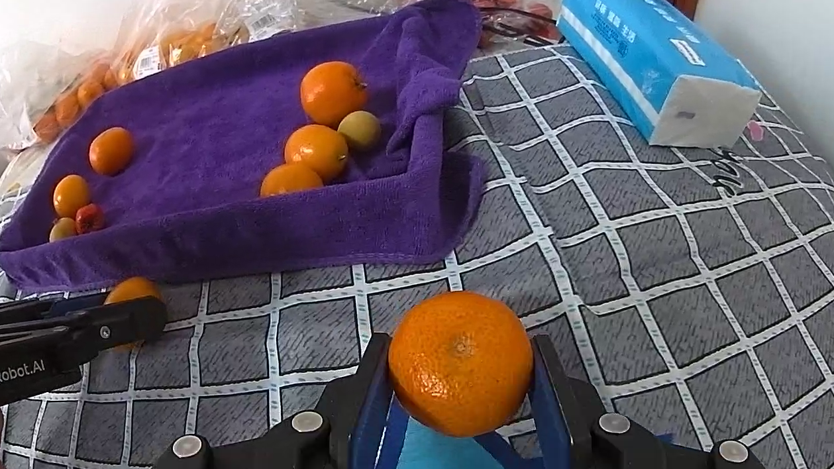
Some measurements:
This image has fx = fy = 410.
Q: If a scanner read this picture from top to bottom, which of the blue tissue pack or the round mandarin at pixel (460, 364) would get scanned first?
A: the blue tissue pack
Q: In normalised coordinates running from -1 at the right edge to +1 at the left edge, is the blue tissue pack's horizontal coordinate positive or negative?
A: negative
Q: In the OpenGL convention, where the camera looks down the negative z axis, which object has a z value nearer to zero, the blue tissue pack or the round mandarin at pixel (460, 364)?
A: the round mandarin
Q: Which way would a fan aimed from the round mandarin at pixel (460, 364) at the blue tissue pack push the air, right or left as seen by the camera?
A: right
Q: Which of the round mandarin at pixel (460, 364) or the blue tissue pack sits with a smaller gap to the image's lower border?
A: the round mandarin
